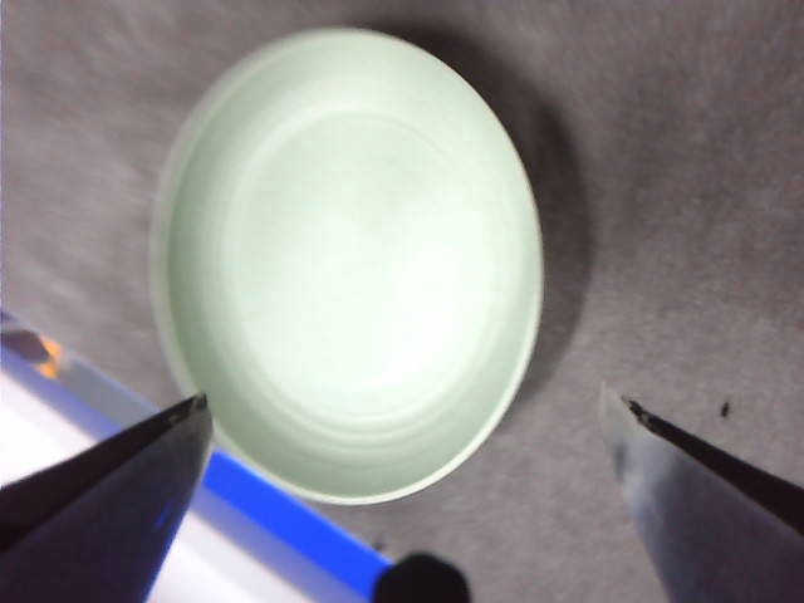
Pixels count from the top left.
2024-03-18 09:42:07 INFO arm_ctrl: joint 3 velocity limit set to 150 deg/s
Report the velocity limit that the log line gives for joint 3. The velocity limit for joint 3 is 150 deg/s.
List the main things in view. Pale green dish, grey surface, blue-and-white object, gripper fingers
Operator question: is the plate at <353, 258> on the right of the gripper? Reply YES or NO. NO.
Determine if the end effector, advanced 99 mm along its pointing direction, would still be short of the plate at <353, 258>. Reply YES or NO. YES.
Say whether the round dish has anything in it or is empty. The dish is empty.
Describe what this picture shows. A pale green dish sits on a grey surface between two gripper fingers, with a blue-and-white object at the lower left.
